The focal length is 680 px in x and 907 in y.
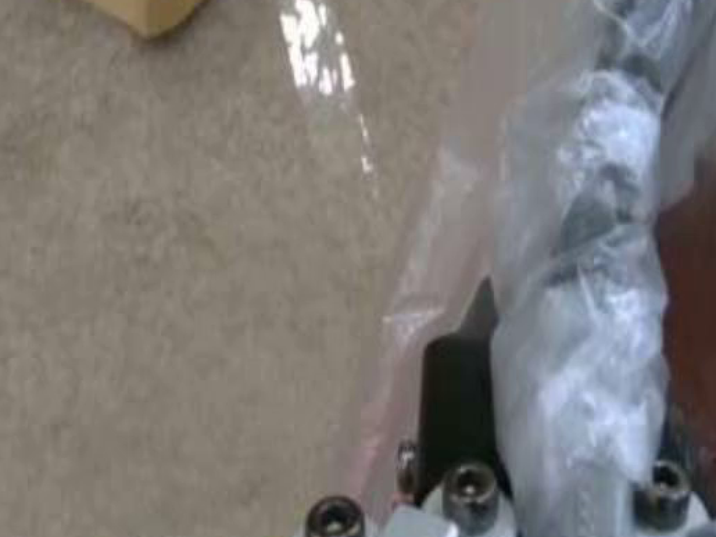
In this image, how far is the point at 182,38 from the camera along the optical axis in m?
0.525

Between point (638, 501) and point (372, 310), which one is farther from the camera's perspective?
point (372, 310)

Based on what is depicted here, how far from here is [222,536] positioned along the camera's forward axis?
410 mm

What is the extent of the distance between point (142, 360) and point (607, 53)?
38.5cm

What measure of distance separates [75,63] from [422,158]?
24.9cm

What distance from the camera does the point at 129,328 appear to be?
0.451 m

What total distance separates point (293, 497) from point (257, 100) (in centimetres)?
21.9

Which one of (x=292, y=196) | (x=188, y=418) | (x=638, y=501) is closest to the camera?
(x=638, y=501)

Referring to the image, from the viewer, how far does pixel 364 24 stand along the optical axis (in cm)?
53.7

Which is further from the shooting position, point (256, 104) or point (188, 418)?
point (256, 104)

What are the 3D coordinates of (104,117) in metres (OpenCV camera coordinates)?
(-0.171, -0.077, 0.501)

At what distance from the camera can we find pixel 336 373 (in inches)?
17.52

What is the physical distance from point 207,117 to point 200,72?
2.9 centimetres

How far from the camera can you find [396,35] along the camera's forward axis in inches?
21.07

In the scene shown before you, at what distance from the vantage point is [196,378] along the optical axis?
441mm

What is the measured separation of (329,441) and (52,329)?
180 mm

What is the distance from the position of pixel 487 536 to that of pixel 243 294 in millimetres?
379

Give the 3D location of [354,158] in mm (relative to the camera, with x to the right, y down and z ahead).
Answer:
(0, -59, 498)

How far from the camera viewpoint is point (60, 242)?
470mm

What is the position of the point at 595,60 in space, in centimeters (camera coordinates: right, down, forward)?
(3.9, -2.6, 10.8)

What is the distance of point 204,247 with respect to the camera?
1.546ft

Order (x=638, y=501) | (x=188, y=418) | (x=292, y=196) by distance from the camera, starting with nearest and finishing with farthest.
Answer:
(x=638, y=501) → (x=188, y=418) → (x=292, y=196)

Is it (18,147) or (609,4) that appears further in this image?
(18,147)
